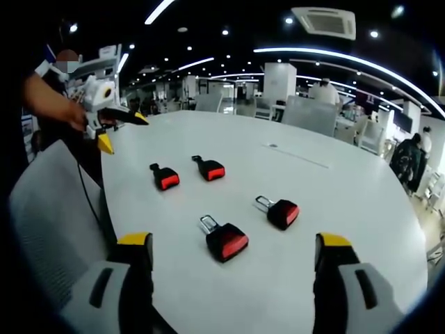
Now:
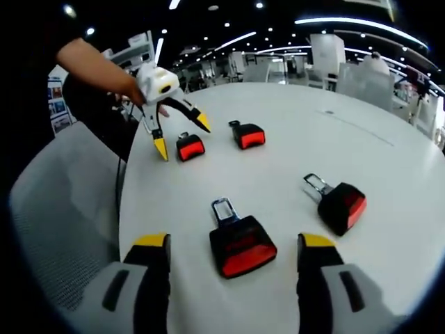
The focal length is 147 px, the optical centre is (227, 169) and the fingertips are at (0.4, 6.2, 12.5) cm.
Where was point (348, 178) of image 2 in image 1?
[286, 196]
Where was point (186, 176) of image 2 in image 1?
[168, 202]
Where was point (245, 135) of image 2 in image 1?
[210, 170]
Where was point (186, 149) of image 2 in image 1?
[166, 181]
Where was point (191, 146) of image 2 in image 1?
[169, 178]
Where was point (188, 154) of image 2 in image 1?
[167, 185]
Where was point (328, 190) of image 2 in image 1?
[271, 205]
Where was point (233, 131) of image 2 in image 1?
[199, 166]
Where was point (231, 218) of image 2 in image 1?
[216, 225]
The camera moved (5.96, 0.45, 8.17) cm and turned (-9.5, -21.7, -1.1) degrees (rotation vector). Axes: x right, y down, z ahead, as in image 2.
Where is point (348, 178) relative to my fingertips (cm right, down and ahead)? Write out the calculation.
Same point in image 1: (286, 196)
Lens distortion: too large to triangulate
Depth by eye ≈ 16.1 cm
Right of the camera ≈ 17.5 cm
Down from the camera ≈ 1.2 cm
From the fingertips = (right, down, depth) - fingertips = (17.5, 1.2, 16.1) - (0.4, 6.2, 12.5) = (17.1, -5.0, 3.6) cm
Would the fingertips close on that exact spot? no
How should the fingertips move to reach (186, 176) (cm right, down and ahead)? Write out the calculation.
Same point in image 1: (168, 202)
Lens distortion: too large to triangulate
Depth by eye ≈ 23.3 cm
Right of the camera ≈ -6.7 cm
Down from the camera ≈ 1.0 cm
From the fingertips = (right, down, depth) - fingertips = (-6.7, 1.0, 23.3) - (0.4, 6.2, 12.5) = (-7.1, -5.2, 10.8) cm
Would the fingertips close on that exact spot? no
